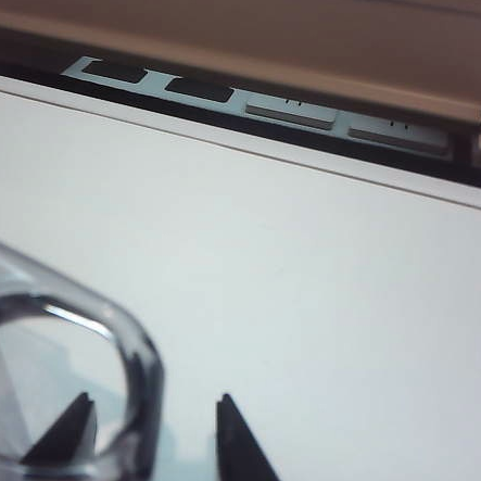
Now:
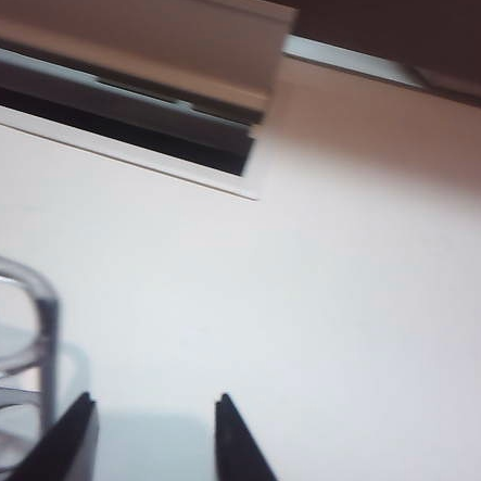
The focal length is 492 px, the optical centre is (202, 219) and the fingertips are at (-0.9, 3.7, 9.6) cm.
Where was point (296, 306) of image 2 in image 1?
out of view
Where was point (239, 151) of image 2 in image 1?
[477, 163]
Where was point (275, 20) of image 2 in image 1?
out of view
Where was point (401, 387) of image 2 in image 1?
out of view
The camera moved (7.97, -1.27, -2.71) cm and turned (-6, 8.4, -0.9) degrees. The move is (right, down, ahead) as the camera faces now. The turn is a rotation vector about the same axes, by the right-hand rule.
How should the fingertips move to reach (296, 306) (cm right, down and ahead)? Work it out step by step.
Match in image 1: out of view, so can't triangulate
Depth by eye ~ 22.5 cm
Right of the camera = (x - centre x) * depth / focal length = (296 - 202) * 22.5 / 492 = 4.3 cm
Down from the camera = (y - centre y) * depth / focal length = (306 - 219) * 22.5 / 492 = 4.0 cm
From the fingertips = (right, down, depth) - fingertips = (4.3, 4.0, 22.5) - (-0.9, 3.7, 9.6) = (5.2, 0.3, 12.9) cm
Between the fingers? no
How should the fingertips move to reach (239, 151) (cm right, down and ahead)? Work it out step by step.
Match in image 1: (477, 163)
Lens distortion: small
With the camera's turn undone = (477, 163) rotated by (6, -8.4, 0.9) degrees = (394, 119)
Parallax in x = 394 - 239 = 155 px
Pixels from centre = 394 - 202 = 192 px
Depth = (focal length * move right - pixels from centre * move ahead) / parallax = (492 * 7.97 - 192 * (-2.71)) / 155 = (3921.24 - (-520.32)) / 155 = 4441.56 / 155 = 28.7 cm
Right of the camera = (x - centre x) * depth / focal length = (239 - 202) * 28.7 / 492 = 2.2 cm
Down from the camera = (y - centre y) * depth / focal length = (151 - 219) * 28.7 / 492 = -4.0 cm
From the fingertips = (right, down, depth) - fingertips = (2.2, -4.0, 28.7) - (-0.9, 3.7, 9.6) = (3.1, -7.7, 19.1) cm
Between the fingers? no
